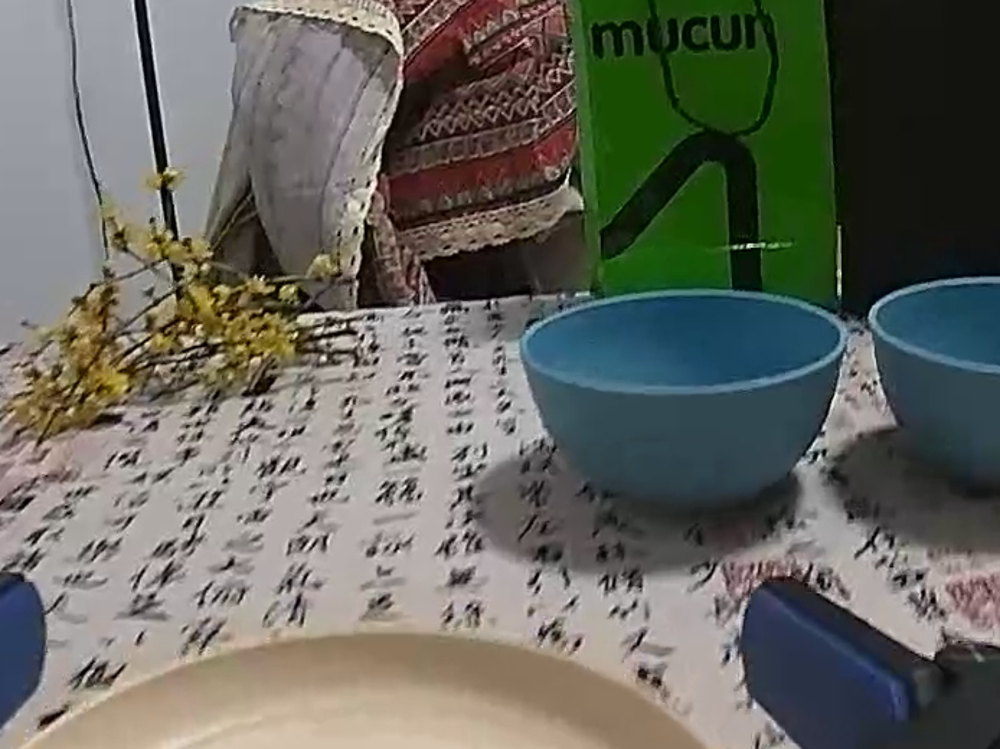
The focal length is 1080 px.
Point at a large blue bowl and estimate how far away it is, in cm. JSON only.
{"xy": [677, 399], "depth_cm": 41.9}
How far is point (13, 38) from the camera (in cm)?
190.0
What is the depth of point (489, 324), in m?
0.806
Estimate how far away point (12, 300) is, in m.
1.844
